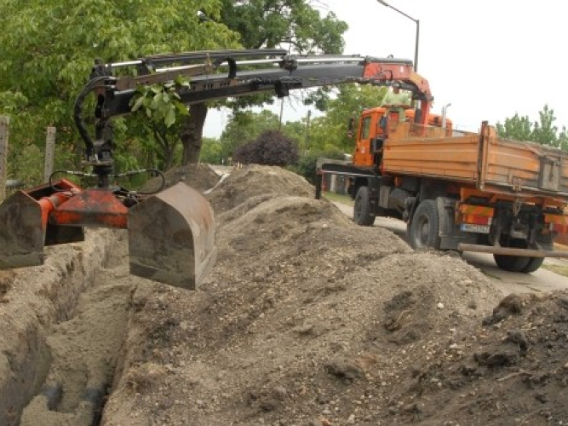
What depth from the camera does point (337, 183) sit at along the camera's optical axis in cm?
2241

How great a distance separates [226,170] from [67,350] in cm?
2806

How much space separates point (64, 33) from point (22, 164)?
2.55 meters

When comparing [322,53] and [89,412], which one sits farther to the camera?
[322,53]

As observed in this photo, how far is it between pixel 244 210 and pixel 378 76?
4.31 m

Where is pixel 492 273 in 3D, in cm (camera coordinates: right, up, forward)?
(360, -104, 1289)

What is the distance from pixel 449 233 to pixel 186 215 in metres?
8.47

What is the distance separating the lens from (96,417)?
6307 millimetres

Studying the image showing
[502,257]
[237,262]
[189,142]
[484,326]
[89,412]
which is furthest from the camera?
[189,142]

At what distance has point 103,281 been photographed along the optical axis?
10528 mm

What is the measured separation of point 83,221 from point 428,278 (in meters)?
2.87

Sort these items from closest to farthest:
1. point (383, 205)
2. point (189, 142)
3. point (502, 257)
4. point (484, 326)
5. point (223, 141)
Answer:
point (484, 326) → point (502, 257) → point (383, 205) → point (189, 142) → point (223, 141)

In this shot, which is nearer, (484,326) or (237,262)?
(484,326)

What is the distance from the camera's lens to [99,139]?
4.99 m

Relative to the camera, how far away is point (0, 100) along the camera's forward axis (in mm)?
12612

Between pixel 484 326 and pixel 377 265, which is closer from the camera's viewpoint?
pixel 484 326

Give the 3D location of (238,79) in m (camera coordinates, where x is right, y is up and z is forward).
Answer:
(-0.39, 1.14, 6.36)

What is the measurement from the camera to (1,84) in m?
13.4

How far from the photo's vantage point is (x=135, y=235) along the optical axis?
14.4 feet

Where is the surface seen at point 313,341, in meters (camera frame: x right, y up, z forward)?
(0.23, -0.97, 5.65)

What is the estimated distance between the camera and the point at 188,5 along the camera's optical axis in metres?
15.4

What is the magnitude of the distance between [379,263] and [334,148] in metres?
39.4

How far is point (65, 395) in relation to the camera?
22.4 feet
